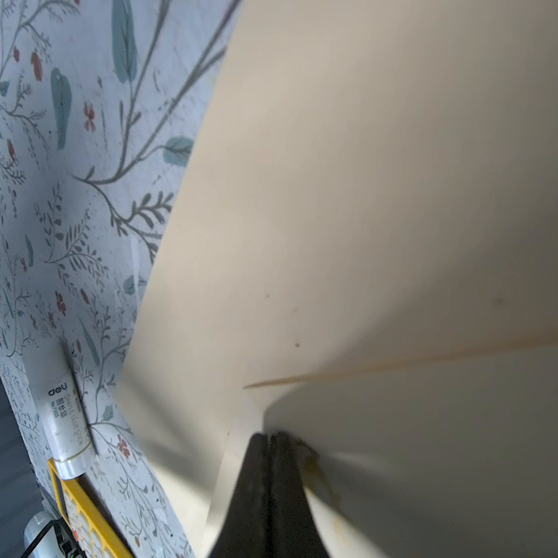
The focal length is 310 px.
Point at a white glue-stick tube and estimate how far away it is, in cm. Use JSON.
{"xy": [49, 375], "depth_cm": 21.6}
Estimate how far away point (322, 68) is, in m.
0.058
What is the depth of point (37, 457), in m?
0.475
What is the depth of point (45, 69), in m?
0.136
